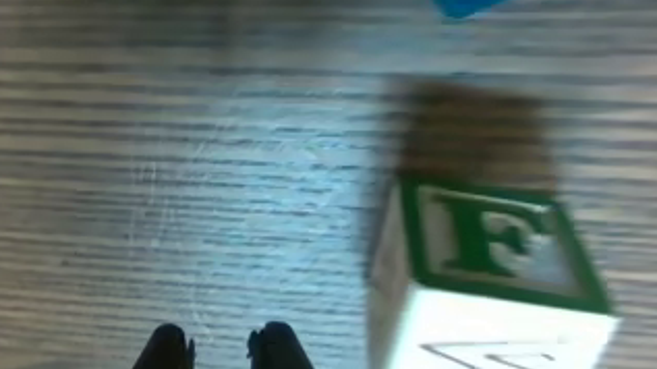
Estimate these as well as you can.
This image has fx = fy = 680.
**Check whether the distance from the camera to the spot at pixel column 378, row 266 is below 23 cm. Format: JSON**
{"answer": true}

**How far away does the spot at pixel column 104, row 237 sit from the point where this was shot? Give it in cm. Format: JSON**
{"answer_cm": 13.5}

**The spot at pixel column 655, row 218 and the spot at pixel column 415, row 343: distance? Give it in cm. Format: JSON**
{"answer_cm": 5.4}

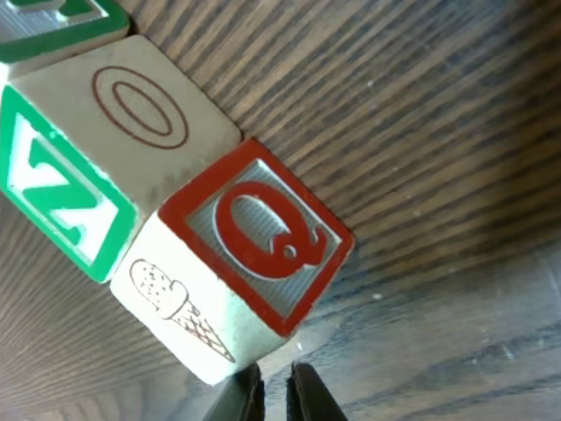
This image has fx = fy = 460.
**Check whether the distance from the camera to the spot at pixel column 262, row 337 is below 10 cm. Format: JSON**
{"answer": true}

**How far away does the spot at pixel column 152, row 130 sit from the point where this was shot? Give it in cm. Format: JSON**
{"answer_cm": 8.1}

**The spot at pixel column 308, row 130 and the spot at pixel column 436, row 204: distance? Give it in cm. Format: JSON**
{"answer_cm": 2.7}

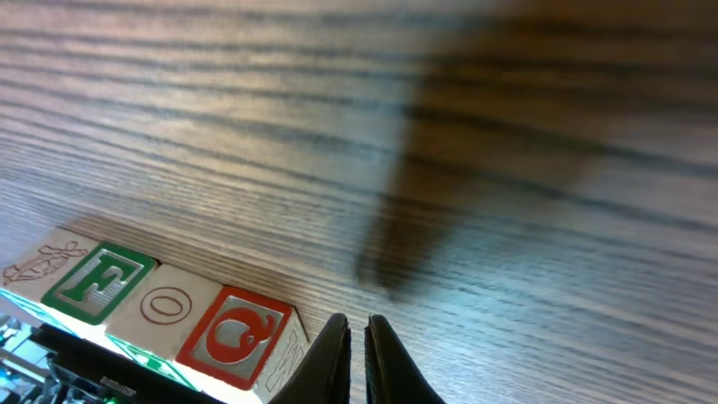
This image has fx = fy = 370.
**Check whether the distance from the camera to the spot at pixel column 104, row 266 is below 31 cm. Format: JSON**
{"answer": true}

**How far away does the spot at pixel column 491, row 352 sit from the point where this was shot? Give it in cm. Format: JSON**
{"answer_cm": 9.9}

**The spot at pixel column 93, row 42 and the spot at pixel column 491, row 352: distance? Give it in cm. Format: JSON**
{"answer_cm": 11.8}

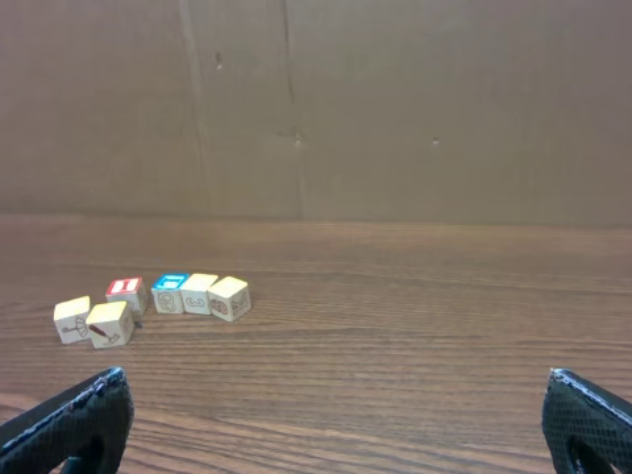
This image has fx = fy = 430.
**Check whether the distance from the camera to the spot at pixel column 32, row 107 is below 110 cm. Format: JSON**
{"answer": true}

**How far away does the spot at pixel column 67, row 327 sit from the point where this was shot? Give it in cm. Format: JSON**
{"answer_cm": 41.3}

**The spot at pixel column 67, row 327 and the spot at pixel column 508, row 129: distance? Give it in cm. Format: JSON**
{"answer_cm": 54.7}

